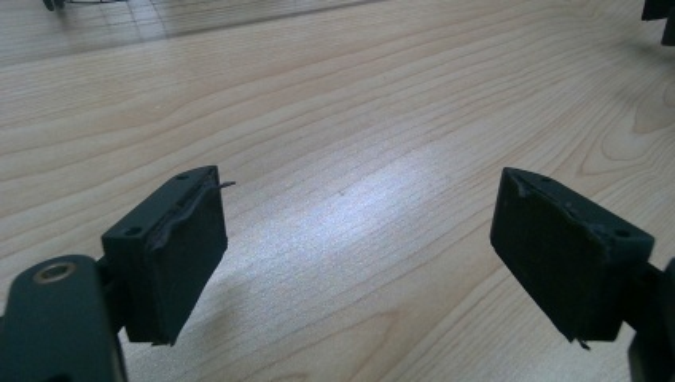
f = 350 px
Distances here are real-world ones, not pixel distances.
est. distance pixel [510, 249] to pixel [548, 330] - 2.9 inches
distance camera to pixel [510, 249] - 3.7 inches
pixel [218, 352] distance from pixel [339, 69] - 6.0 inches
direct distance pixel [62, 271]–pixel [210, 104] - 4.6 inches
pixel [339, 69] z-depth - 7.7 inches
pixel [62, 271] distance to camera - 2.5 inches
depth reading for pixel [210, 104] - 6.5 inches
